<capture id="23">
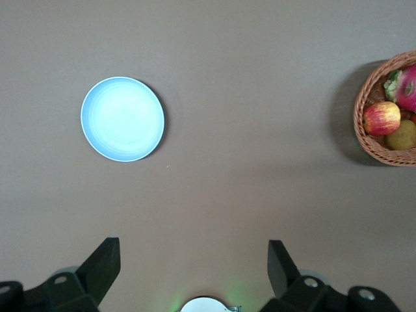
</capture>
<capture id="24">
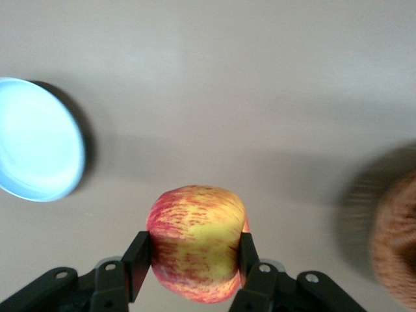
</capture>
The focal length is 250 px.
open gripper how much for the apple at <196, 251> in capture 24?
Around 5.0 cm across.
